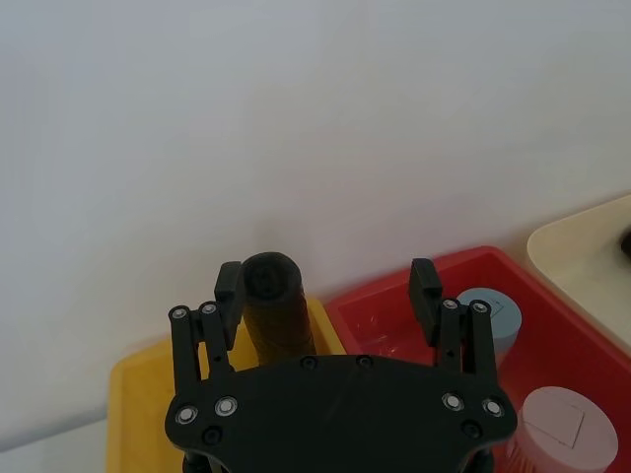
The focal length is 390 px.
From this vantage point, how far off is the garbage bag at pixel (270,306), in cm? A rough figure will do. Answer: About 23 cm
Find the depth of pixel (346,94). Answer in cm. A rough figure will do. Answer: About 25 cm
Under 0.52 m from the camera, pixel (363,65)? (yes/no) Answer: Yes
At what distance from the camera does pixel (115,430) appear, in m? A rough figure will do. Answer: About 0.28 m
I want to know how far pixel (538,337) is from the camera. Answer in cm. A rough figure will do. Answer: About 34 cm
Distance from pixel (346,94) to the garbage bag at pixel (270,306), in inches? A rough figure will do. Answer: About 6 in
